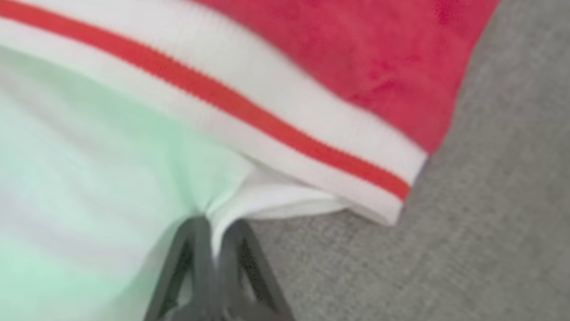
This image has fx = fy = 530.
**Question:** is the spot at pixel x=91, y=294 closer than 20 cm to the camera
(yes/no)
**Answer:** Yes

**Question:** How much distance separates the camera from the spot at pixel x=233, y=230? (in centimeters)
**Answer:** The camera is 9.5 cm from the spot at pixel x=233, y=230.

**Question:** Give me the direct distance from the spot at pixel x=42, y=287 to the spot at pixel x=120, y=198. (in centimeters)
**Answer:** Somewhere around 2.0 cm.

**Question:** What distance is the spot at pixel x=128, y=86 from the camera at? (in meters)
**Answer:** The spot at pixel x=128, y=86 sits about 0.095 m away.

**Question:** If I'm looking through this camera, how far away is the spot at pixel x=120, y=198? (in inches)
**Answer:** Around 3.7 in.

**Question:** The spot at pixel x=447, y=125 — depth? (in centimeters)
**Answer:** The depth is 11.5 cm.

